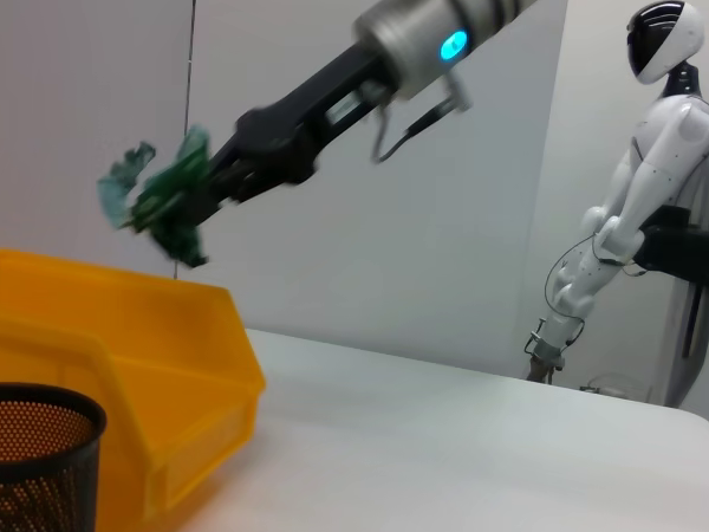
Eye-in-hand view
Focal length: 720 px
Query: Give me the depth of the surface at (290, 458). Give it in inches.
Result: Around 20.6 inches
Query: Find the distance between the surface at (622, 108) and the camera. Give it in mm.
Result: Around 2483 millimetres
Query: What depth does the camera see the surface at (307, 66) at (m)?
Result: Around 0.793 metres
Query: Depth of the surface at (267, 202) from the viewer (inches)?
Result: Around 32.6 inches
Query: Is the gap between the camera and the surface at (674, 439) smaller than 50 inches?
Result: Yes
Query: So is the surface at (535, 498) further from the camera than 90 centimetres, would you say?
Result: No
